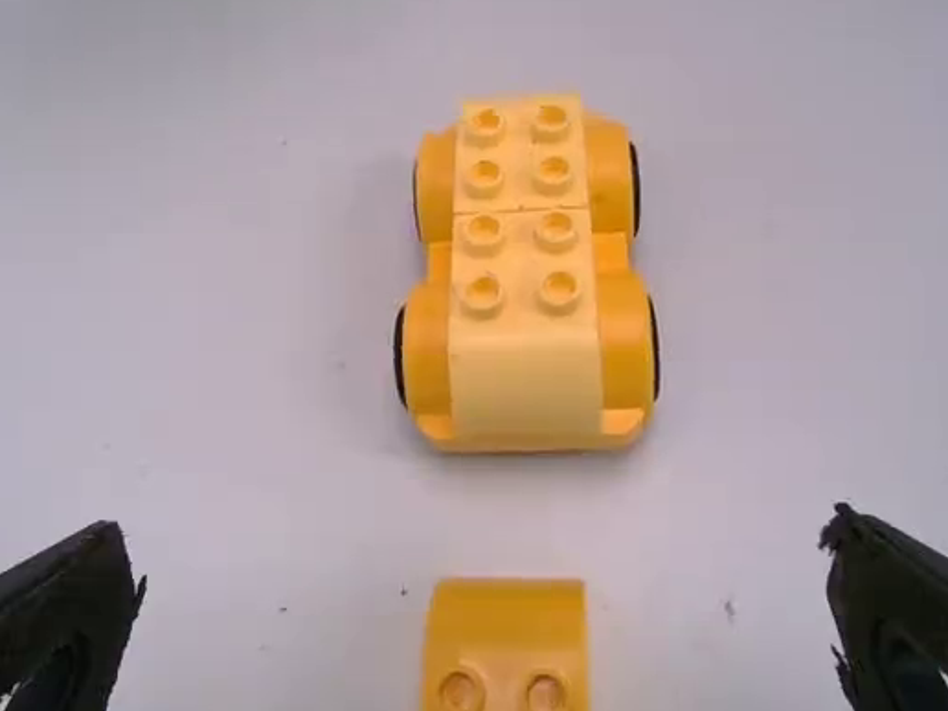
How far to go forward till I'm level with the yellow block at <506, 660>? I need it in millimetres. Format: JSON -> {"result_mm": 20}
